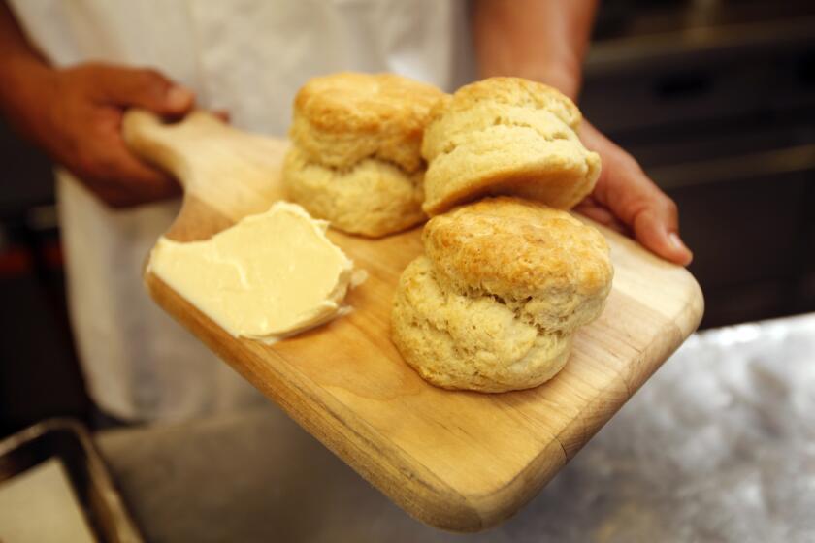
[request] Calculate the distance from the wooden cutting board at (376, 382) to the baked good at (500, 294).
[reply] 5.2cm
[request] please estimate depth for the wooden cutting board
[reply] 37.2cm
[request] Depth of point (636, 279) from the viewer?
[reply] 41.1cm
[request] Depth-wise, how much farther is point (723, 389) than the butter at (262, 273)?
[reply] 7.7cm
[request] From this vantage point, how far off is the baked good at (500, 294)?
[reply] 35.8cm
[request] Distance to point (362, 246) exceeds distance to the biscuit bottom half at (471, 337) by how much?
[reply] 7.2cm
